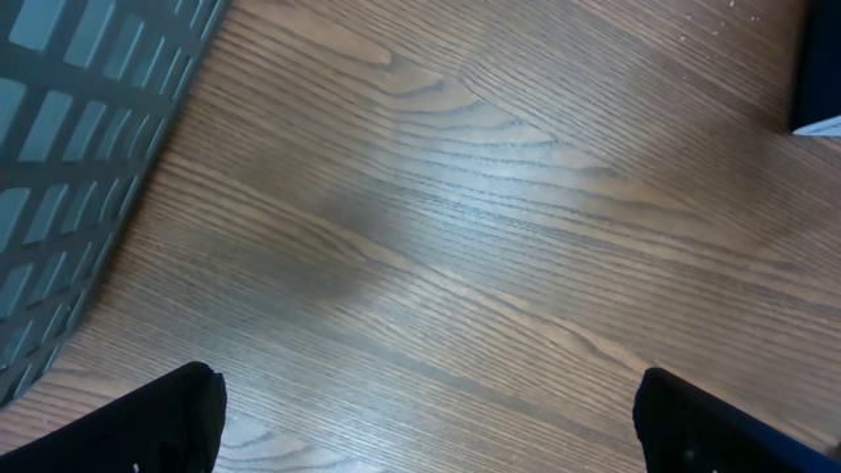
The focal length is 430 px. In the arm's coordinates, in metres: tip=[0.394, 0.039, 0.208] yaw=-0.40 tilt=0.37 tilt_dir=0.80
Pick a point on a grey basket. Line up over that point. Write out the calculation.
Grey basket: at (100, 57)
Where the gripper would land: (378, 249)
Offset right in the picture: about -0.106 m
Offset up in the picture: about 0.092 m
Picture right, in the arm's axes = (cos(yaw), sin(yaw)) = (cos(-0.40), sin(-0.40)) = (0.921, -0.389)
Picture up, in the arm's axes = (-sin(yaw), cos(yaw)) = (0.389, 0.921)
Move = offset right * picture right + offset up * picture up = -0.106 * (0.921, -0.389) + 0.092 * (0.389, 0.921) = (-0.062, 0.126) m
Goal = tip + move = (0.394, 0.039) + (-0.062, 0.126) = (0.332, 0.165) m
Length of the move = sqrt((-0.062)^2 + 0.126^2) = 0.140 m
Lined up before moving (within 0.02 m)? 0.140 >= 0.02, so no
